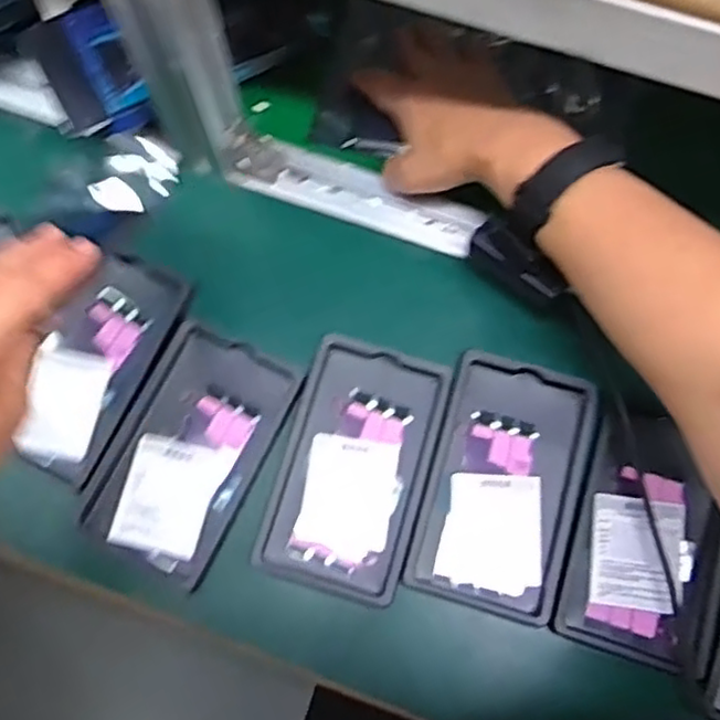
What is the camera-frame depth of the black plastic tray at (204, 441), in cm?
47.9
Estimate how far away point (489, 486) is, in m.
0.46
